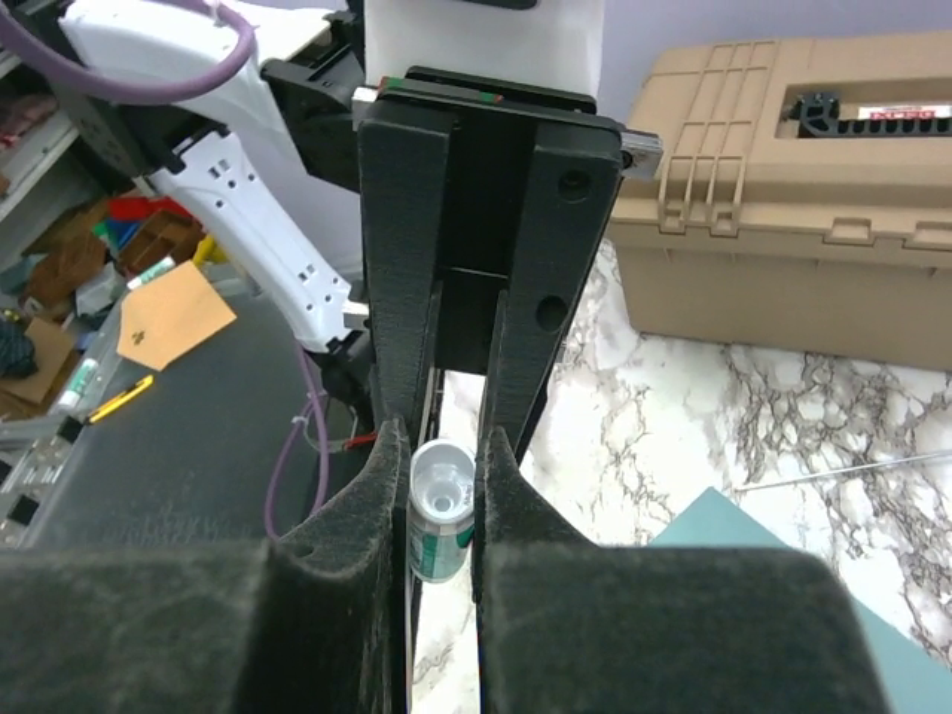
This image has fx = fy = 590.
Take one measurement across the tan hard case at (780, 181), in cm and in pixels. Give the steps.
True size ≈ 27.8 cm
Edges: (780, 40), (780, 347)
Size in pixels = 347 − 40 = 307 px
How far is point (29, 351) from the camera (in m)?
1.79
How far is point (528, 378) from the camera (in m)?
0.15
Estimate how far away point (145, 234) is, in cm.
231.0
